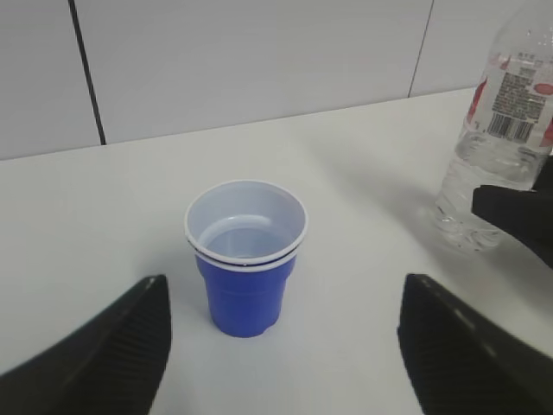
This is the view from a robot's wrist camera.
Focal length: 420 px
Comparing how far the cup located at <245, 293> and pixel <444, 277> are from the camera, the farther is pixel <444, 277>.
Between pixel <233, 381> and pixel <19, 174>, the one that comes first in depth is pixel <233, 381>.
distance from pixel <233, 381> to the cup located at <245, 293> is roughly 5.9 cm
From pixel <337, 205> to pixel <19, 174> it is 30.2 cm.
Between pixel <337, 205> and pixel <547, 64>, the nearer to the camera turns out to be pixel <547, 64>.
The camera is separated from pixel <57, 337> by 27.5 cm.
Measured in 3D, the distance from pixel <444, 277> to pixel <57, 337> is 27.8 cm.
